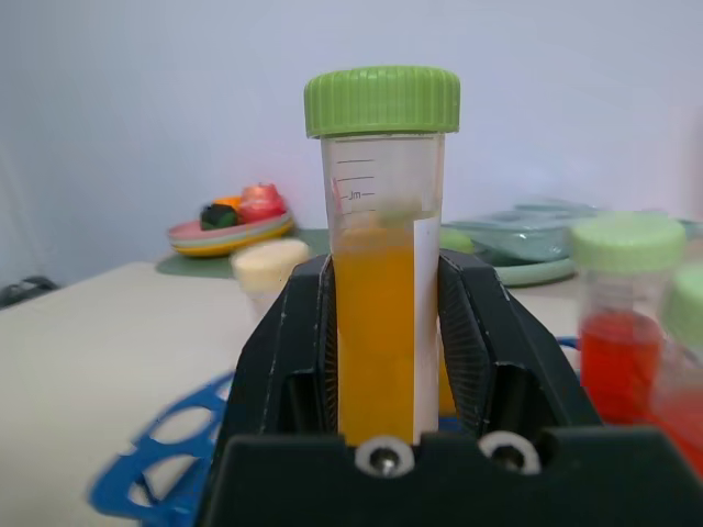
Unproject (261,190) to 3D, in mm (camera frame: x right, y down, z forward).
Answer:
(-140, -120, 728)

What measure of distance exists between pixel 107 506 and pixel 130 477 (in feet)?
0.050

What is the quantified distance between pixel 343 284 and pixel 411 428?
0.038 meters

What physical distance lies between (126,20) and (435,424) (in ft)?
3.065

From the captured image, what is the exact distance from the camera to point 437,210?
3.62 inches

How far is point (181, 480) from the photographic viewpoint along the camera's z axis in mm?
180

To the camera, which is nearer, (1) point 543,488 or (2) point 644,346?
(1) point 543,488

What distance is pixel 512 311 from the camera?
7.1 centimetres

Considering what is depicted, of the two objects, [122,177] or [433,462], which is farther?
[122,177]

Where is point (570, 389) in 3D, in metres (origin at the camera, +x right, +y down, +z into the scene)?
(0.033, 0.019, 0.064)

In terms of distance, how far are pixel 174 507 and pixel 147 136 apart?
0.840 meters

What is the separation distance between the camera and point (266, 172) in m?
0.754

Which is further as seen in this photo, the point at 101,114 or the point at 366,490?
the point at 101,114

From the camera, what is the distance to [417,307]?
0.092 metres

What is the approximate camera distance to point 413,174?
85 millimetres

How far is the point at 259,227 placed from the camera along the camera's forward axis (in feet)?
2.204

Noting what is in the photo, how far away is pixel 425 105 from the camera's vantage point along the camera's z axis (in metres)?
0.079

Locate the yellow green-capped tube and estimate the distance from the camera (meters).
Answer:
(379, 273), 0.088 meters
